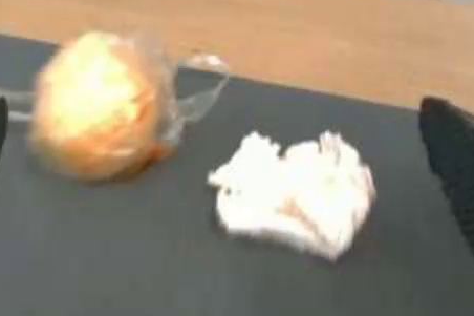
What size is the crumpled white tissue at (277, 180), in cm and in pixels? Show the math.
Real span ≈ 8.9 cm
Edge pixels: (219, 165), (372, 206)
Apparent span = √((372 - 219)² + (206 - 165)²) = 158 px
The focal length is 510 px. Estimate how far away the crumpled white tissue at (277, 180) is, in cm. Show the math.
Depth = focal length × real span / apparent span = 510 × 8.9 / 158 = 28.7 cm
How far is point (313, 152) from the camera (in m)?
0.30
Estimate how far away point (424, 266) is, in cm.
26.0
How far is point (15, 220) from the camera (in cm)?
27.8
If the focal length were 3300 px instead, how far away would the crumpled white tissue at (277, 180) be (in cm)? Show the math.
Depth = focal length × real span / apparent span = 3300 × 8.9 / 158 = 185.9 cm
